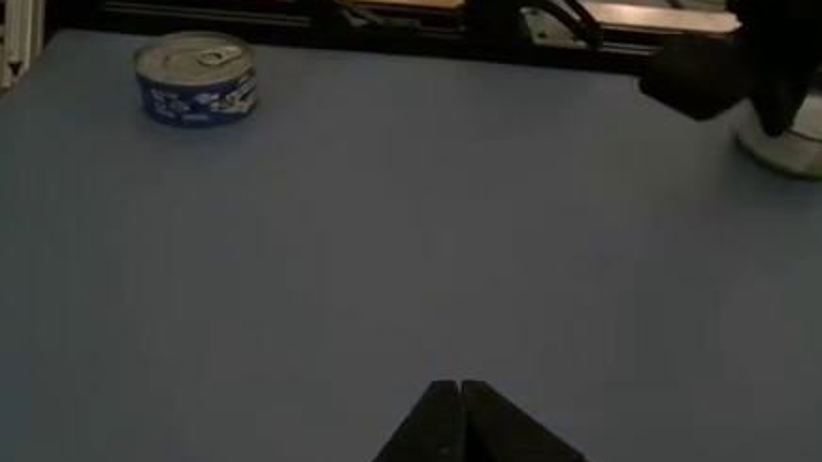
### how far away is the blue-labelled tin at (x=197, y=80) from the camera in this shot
~416 millimetres

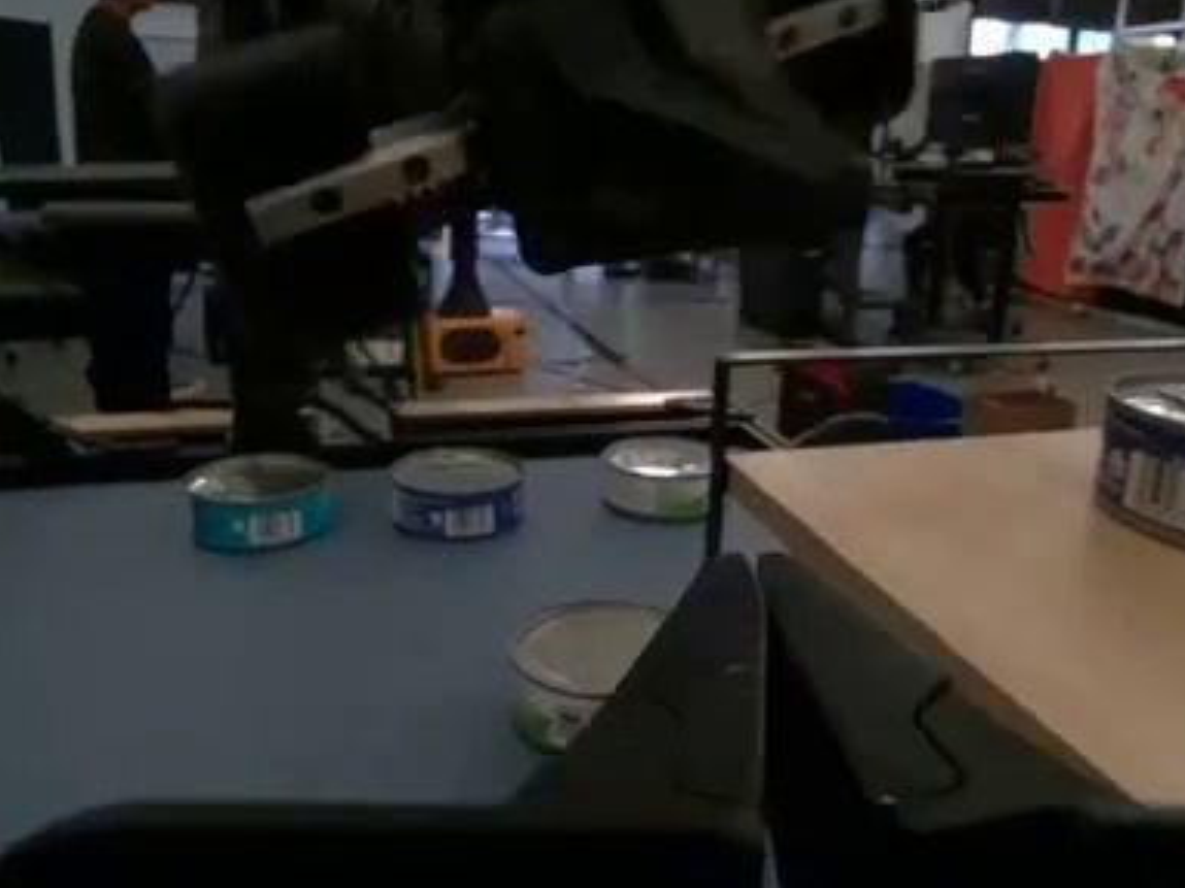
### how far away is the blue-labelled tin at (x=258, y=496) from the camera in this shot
~593 millimetres

